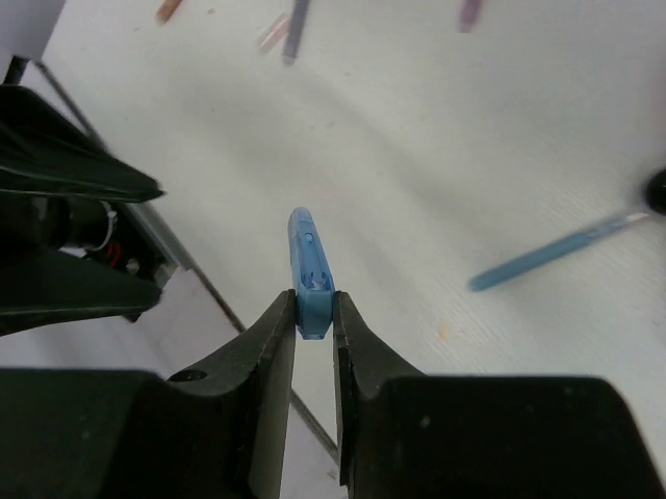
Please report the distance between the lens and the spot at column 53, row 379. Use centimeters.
3.4 centimeters.

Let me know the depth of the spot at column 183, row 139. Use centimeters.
44.6 centimeters.

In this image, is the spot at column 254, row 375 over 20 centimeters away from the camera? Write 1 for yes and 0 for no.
0

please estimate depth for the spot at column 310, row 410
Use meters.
0.374 meters.

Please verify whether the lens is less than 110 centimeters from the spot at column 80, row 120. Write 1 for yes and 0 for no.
1

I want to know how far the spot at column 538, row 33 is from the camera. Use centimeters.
28.4 centimeters.

